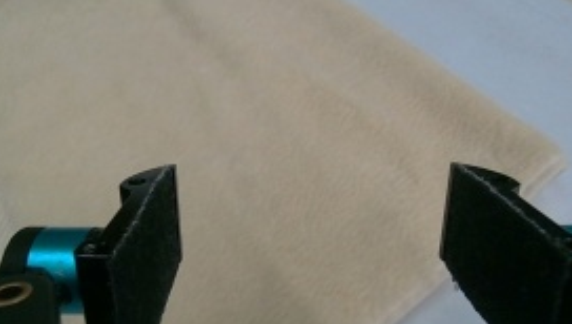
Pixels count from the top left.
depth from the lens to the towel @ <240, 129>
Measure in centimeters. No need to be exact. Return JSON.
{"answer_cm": 24}
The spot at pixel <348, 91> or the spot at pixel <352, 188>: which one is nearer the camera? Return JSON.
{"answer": "spot at pixel <352, 188>"}
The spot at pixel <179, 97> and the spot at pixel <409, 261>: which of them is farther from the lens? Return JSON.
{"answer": "spot at pixel <179, 97>"}
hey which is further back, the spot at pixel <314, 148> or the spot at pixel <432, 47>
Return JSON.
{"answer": "spot at pixel <432, 47>"}
